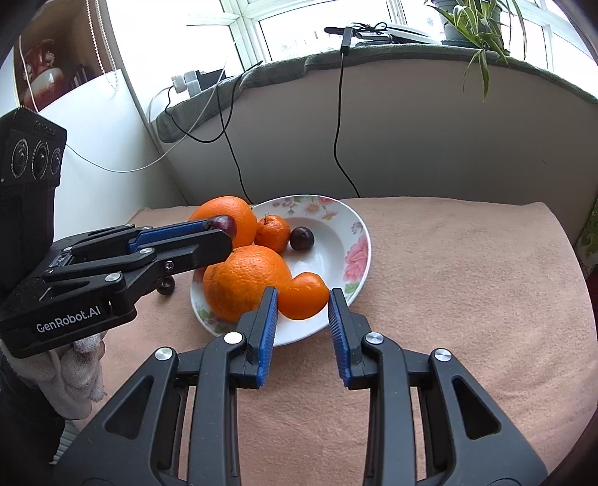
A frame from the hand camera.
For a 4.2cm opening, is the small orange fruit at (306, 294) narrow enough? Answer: Yes
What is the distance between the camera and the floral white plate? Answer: Approx. 20.6cm
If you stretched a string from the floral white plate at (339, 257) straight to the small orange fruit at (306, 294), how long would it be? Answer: Approx. 10.0cm
